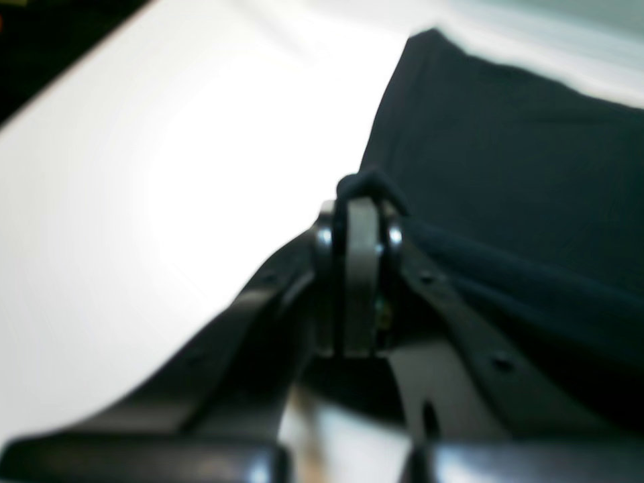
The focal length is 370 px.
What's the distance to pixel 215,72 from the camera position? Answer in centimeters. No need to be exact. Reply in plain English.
36 cm.
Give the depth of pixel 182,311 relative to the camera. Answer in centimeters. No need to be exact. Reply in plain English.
Depth: 22 cm.
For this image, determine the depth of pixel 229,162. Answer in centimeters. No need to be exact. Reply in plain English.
It's roughly 29 cm from the lens.
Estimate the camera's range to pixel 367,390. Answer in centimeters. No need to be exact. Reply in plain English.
I'd estimate 20 cm.
